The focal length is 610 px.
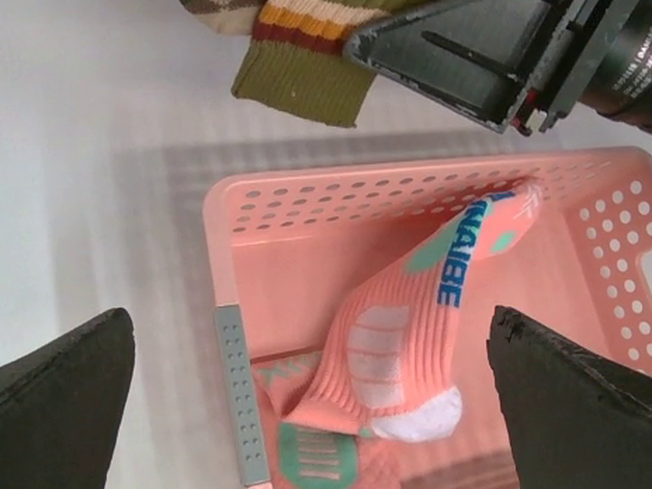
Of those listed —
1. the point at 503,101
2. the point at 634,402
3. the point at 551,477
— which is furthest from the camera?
the point at 503,101

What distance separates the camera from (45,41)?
0.385 meters

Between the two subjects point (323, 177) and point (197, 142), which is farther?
point (197, 142)

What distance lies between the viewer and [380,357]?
32.9 centimetres

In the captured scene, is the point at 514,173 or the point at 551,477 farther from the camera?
the point at 514,173

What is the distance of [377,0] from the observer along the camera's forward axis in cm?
26.0

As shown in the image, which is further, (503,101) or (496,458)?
(496,458)

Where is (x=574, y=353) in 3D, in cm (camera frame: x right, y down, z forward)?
(4.4, 1.9, 10.8)

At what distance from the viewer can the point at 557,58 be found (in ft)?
0.853

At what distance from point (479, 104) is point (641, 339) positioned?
0.231 meters

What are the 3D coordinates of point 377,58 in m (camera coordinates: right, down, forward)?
(0.023, -0.083, 0.271)

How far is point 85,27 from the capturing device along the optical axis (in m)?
0.397

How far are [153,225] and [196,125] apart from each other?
0.076 metres

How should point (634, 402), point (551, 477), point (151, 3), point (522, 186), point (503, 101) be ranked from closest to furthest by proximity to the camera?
point (634, 402) < point (551, 477) < point (503, 101) < point (522, 186) < point (151, 3)

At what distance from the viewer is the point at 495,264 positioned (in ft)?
1.401

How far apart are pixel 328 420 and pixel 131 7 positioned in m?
0.303

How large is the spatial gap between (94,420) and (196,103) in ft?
1.029

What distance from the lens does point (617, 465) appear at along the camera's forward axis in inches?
3.37

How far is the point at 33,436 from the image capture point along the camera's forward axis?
0.310 feet

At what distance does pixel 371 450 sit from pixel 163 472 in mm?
115

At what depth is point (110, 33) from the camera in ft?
1.315

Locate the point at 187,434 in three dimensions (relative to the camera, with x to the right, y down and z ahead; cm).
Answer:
(-7.7, 10.6, 33.3)

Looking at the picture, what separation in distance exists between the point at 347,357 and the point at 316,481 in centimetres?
6.9
